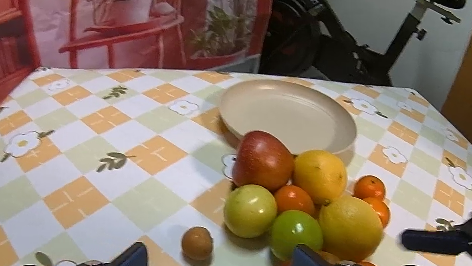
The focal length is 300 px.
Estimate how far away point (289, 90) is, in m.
0.465
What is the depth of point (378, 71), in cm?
110.8
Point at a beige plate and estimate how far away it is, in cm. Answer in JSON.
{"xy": [297, 113], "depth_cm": 43.4}
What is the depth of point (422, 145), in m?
0.421
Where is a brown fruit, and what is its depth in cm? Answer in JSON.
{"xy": [263, 161], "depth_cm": 26.9}
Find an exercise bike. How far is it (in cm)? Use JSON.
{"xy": [295, 46], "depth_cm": 133.4}
